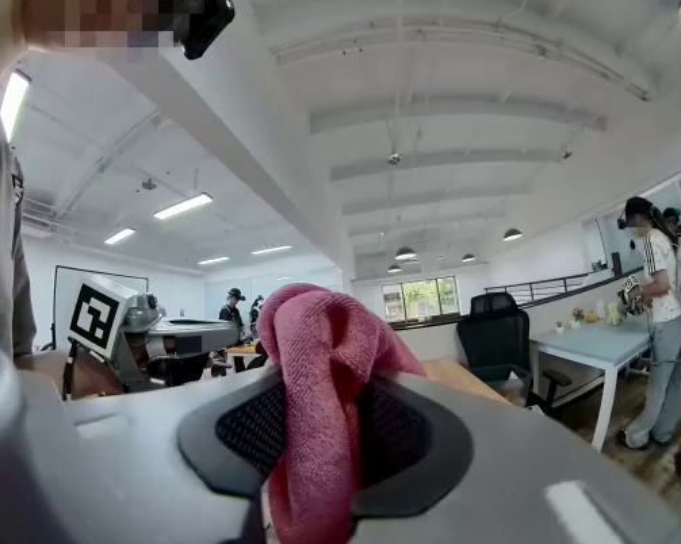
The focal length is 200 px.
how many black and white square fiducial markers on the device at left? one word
One
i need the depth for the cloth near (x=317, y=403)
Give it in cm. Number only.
8
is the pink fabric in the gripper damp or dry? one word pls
Unknown
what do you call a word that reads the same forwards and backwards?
A palindrome
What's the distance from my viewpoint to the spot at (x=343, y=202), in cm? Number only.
476
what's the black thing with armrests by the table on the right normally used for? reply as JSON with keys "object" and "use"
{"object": "office chair", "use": "sitting at a desk"}
